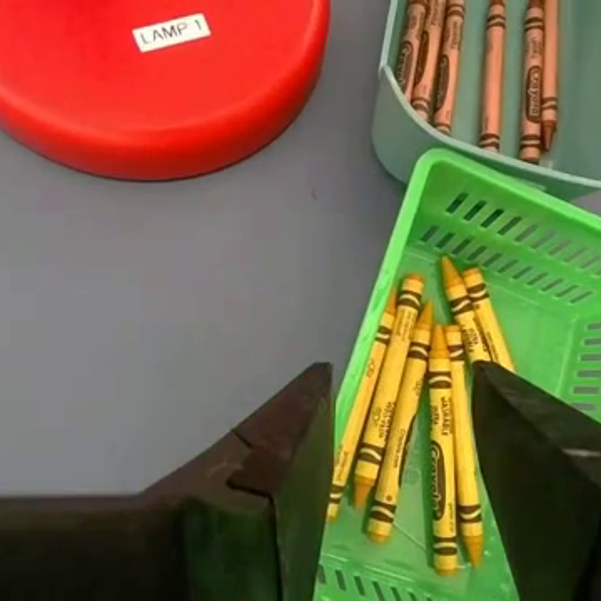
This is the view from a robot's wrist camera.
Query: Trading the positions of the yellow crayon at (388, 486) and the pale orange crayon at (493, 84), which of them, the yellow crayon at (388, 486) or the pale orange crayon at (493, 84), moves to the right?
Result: the yellow crayon
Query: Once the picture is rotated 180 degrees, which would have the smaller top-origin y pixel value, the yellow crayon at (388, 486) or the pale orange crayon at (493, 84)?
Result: the yellow crayon
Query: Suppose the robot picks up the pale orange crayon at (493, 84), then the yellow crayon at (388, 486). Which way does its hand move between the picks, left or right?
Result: left
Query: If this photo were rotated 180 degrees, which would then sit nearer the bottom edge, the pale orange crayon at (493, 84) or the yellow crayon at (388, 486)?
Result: the pale orange crayon
